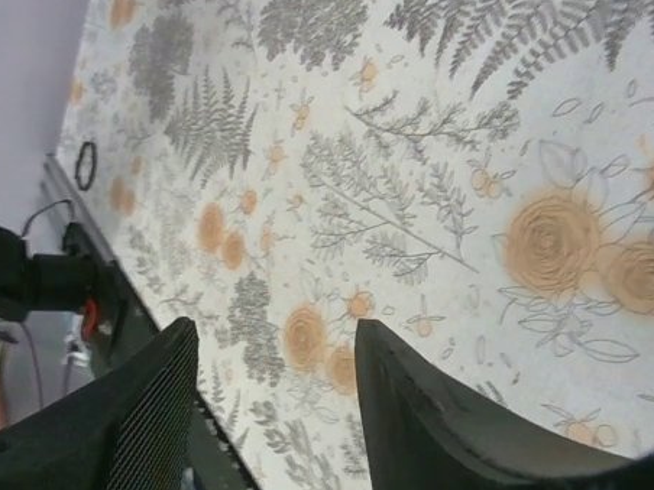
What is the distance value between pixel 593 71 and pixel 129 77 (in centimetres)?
51.5

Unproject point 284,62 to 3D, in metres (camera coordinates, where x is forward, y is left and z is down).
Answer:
(0.430, 0.030, -0.125)

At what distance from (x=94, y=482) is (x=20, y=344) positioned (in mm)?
948

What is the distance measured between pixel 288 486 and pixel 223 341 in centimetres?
12.0

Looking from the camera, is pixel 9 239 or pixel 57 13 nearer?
pixel 9 239

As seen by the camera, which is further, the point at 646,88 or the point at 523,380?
the point at 523,380

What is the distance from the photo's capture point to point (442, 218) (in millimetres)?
313

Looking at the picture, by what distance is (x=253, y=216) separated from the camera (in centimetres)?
44.5

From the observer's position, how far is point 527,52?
0.934ft

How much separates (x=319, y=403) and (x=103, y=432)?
30.3 centimetres

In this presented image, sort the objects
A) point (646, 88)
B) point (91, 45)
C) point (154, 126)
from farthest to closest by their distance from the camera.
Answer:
point (91, 45) → point (154, 126) → point (646, 88)

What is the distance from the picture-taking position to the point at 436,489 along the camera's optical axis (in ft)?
0.258

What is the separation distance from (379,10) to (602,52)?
5.59 inches

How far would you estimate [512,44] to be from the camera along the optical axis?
0.953 ft

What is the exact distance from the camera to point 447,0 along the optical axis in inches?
12.67

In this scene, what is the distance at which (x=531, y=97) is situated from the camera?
0.281m

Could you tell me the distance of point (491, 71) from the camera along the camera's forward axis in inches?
11.74

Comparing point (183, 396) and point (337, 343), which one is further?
point (337, 343)

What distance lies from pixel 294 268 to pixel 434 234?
0.115m

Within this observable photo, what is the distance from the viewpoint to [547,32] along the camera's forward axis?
0.277 meters

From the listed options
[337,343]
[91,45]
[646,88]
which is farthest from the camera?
[91,45]

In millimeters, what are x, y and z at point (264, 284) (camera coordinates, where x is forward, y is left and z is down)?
(427, 44, 27)

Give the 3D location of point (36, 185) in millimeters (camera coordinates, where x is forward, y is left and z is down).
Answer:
(900, 432, -88)
